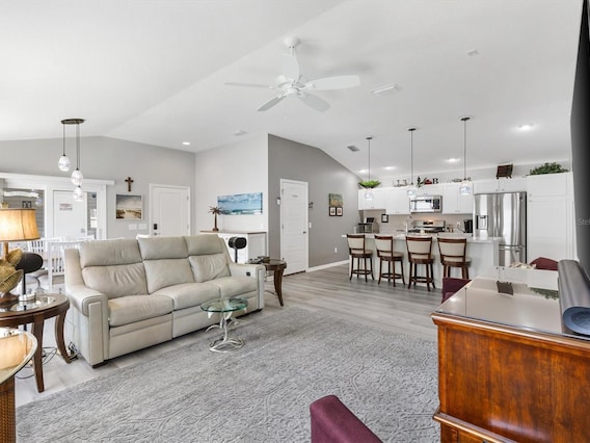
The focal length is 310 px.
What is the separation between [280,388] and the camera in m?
2.31

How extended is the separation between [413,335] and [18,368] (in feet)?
10.8

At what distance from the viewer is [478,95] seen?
466 cm

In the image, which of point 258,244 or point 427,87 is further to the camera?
point 258,244

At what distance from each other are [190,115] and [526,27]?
15.0ft

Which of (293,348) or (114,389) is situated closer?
(114,389)

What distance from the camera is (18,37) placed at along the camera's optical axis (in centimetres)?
214

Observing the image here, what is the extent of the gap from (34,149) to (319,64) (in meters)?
5.34

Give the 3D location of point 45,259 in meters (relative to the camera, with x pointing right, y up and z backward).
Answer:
(-3.77, -0.57, -4.47)

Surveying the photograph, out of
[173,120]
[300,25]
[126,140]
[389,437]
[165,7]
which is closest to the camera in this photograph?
[389,437]

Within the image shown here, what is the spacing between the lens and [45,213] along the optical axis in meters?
5.59

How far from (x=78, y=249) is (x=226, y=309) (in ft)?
6.14

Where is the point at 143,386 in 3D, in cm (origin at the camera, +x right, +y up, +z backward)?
(-116, -126, -230)

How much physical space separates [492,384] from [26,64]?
3806 mm

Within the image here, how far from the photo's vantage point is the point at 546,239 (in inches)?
248

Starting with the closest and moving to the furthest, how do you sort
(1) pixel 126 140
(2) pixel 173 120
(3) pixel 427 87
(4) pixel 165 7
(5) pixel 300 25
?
(4) pixel 165 7
(5) pixel 300 25
(3) pixel 427 87
(2) pixel 173 120
(1) pixel 126 140

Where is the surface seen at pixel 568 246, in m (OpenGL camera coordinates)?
(5.21, -0.49, -6.09)

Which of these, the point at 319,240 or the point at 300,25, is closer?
the point at 300,25

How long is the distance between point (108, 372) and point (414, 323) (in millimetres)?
3222

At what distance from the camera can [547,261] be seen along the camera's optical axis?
3.18 metres

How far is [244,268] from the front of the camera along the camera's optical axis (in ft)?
13.6

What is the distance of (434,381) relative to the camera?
241cm

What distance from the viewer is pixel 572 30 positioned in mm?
3100
